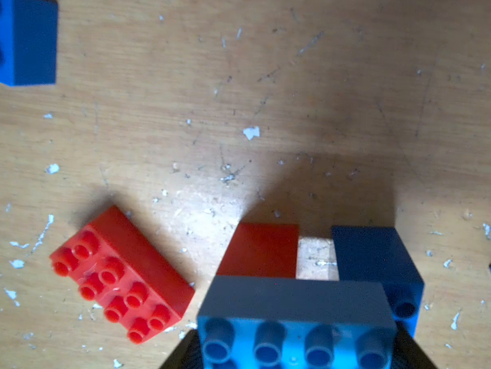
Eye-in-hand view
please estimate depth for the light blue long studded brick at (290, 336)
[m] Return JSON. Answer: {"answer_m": 0.077}
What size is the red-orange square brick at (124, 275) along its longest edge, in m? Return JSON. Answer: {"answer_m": 0.060}
